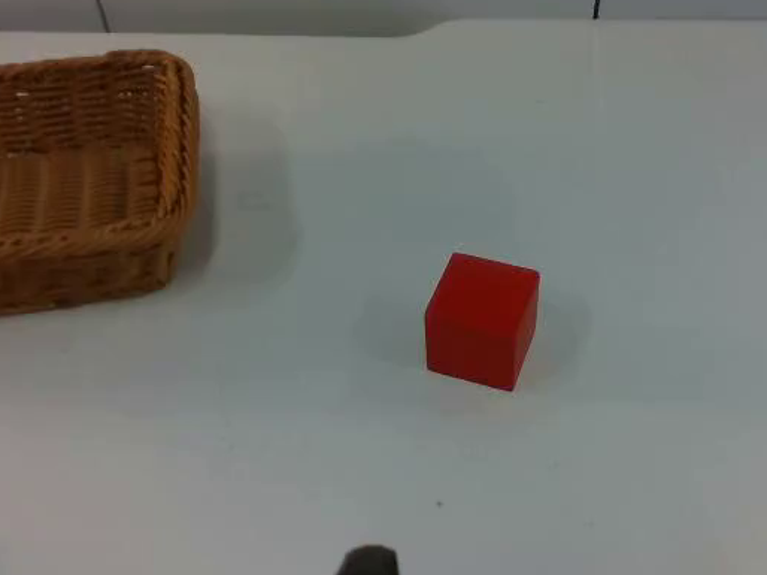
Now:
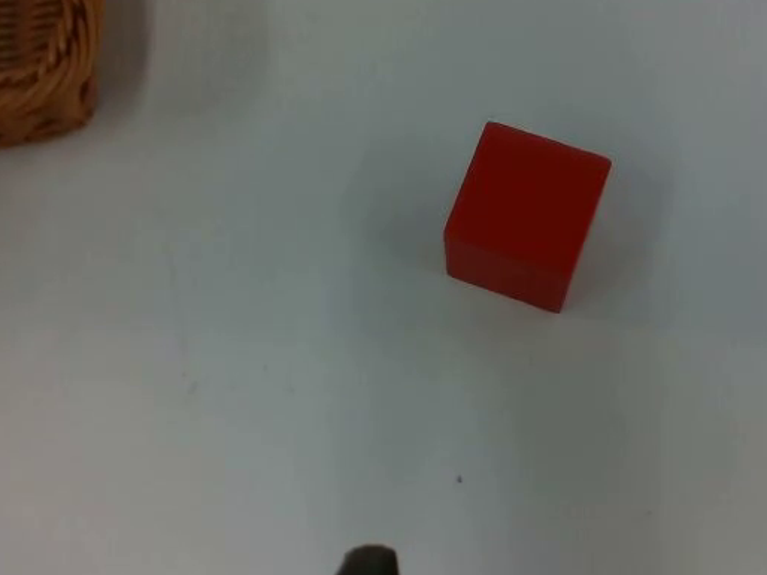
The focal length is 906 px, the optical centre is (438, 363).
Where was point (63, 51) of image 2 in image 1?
[169, 210]
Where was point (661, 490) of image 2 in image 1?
[600, 506]
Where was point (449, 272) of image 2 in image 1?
[429, 365]
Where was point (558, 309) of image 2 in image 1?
[512, 388]
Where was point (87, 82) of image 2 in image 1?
[173, 253]
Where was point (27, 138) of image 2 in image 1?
[123, 292]
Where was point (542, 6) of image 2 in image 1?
[492, 217]
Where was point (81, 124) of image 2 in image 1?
[162, 286]
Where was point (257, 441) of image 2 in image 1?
[281, 482]
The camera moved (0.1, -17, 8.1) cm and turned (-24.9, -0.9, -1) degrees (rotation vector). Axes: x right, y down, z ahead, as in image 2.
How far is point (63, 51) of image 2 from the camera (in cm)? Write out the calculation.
In image 1: (169, 210)
Lens distortion: small
Corrected for the turn = (169, 210) rotated by (24.9, 0.9, 1) degrees = (140, -263)
Disparity in y = -263 - 51 = -314 px
Pixels from centre = -263 - 363 = -626 px
Depth = (focal length * move down - pixels from centre * move ahead) / disparity = (906 * (-17) - (-626) * 8.1) / (-314) = (-15402 - (-5070.6)) / (-314) = -10331.4 / (-314) = 32.9 cm
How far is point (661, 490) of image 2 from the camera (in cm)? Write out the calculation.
In image 1: (600, 506)
Lens distortion: small
Corrected for the turn = (600, 506) rotated by (24.9, 0.9, 1) degrees = (620, 107)
Disparity in y = 107 - 490 = -383 px
Pixels from centre = 107 - 363 = -256 px
Depth = (focal length * move down - pixels from centre * move ahead) / disparity = (906 * (-17) - (-256) * 8.1) / (-383) = (-15402 - (-2073.6)) / (-383) = -13328.4 / (-383) = 34.8 cm
